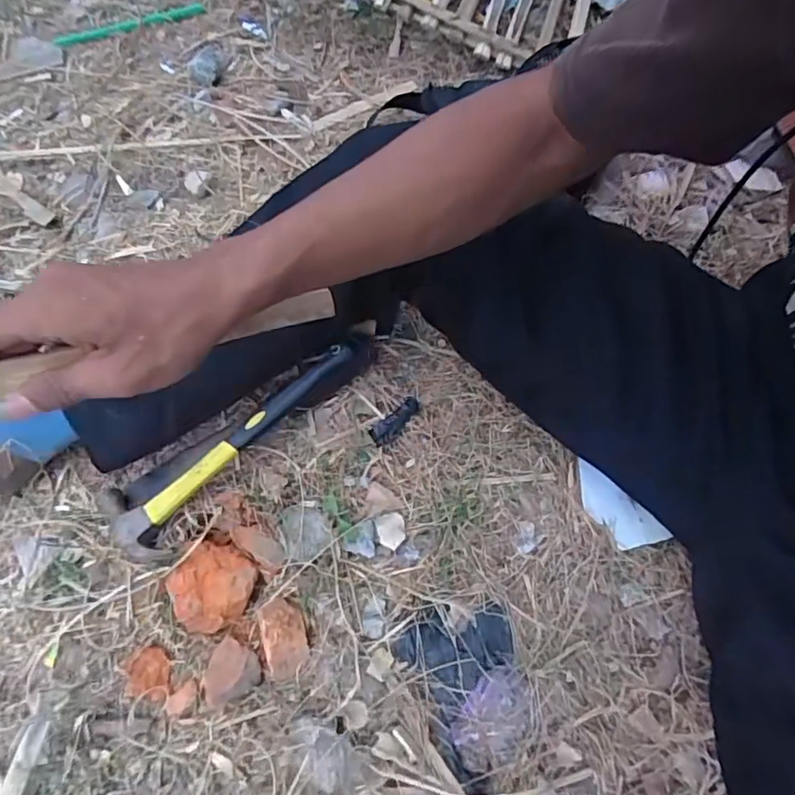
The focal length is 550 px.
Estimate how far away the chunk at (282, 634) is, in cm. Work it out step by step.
Opposite edges: (276, 597), (292, 679)
Physical size across the line of sight: about 7.0 cm
Apparent size = sqrt((292 - 276)^2 + (679 - 597)^2) = 84 px
Distance = focal length * physical size / apparent size = 550 * 7.0 / 84 = 45.8 cm
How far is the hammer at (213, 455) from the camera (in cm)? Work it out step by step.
Opposite edges: (110, 529), (376, 356)
Physical size across the line of sight: about 28.9 cm
Apparent size = sqrt((376 - 110)^2 + (529 - 356)^2) = 317 px
Distance = focal length * physical size / apparent size = 550 * 28.9 / 317 = 50.1 cm
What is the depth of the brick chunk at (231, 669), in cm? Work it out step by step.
Opposite edges: (226, 635), (225, 708)
Physical size across the line of sight: about 6.0 cm
Apparent size = sqrt((226 - 225)^2 + (708 - 635)^2) = 73 px
Distance = focal length * physical size / apparent size = 550 * 6.0 / 73 = 45.2 cm
